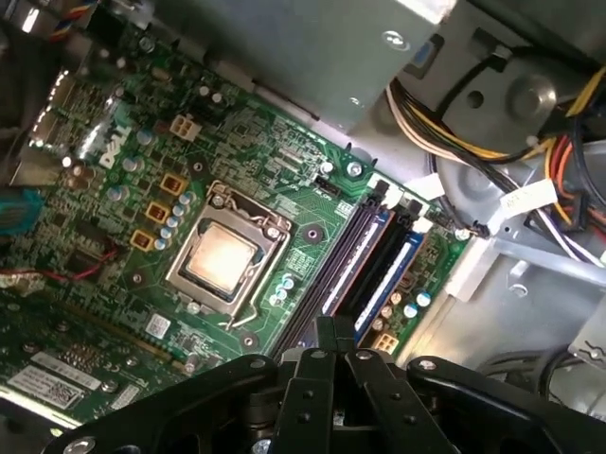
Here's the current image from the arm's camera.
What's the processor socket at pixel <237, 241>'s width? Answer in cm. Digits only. 5
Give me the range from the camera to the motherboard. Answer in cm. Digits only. 21
